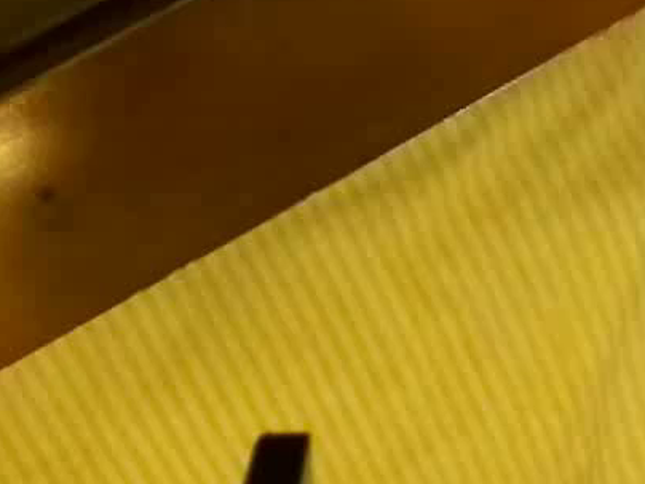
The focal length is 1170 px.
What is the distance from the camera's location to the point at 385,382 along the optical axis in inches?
18.64

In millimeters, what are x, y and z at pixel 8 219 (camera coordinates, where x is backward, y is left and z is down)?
(-332, 86, -6)

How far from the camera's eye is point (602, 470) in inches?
18.70

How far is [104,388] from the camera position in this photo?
0.45 metres

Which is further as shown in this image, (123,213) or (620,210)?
(620,210)

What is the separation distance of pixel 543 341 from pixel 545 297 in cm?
1.8

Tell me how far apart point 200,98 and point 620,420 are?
239 millimetres

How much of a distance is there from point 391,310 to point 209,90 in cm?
16.3

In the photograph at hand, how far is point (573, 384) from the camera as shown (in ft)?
1.59

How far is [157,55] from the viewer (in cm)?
33.0

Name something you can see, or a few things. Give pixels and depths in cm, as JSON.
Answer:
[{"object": "wooden end rail", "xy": [102, 162], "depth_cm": 33.3}]

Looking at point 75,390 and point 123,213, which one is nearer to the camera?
point 123,213

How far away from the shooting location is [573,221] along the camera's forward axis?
18.95 inches

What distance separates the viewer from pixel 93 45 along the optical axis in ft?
1.08

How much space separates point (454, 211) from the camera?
470 millimetres

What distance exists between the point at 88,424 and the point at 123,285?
131 millimetres

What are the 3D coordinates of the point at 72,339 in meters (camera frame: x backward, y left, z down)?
(-0.449, 0.093, 0.037)
